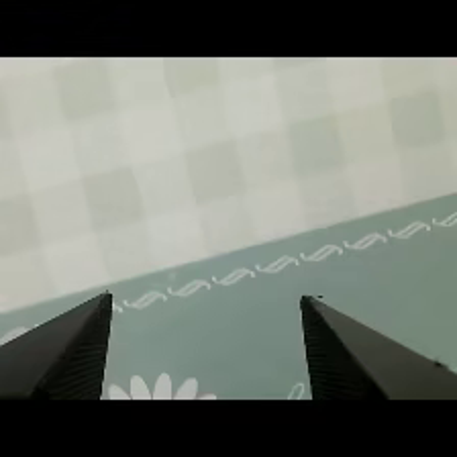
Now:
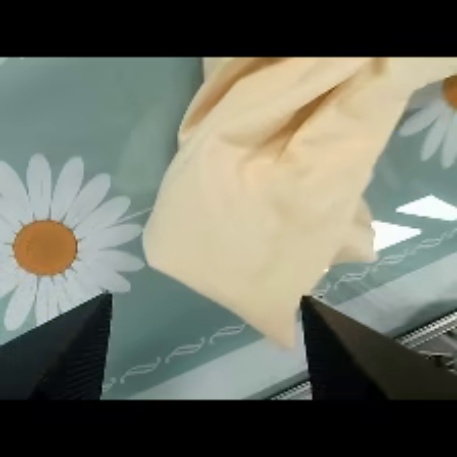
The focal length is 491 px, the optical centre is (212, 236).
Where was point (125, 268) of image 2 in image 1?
out of view
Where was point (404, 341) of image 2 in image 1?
out of view
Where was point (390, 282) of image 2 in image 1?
out of view
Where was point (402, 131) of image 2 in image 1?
out of view
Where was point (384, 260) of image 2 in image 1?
out of view
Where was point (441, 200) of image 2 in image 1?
out of view
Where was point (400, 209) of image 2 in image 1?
out of view
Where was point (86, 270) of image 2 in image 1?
out of view
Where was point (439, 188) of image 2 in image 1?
out of view
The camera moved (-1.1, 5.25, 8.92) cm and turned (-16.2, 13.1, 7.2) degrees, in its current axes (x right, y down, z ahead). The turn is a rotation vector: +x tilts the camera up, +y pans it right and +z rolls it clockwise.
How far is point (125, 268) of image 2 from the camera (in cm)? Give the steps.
In image 1: out of view, so can't triangulate
Estimated depth ≈ 32.5 cm
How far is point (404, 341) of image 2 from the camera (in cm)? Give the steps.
In image 1: out of view, so can't triangulate
Estimated depth ≈ 41.3 cm
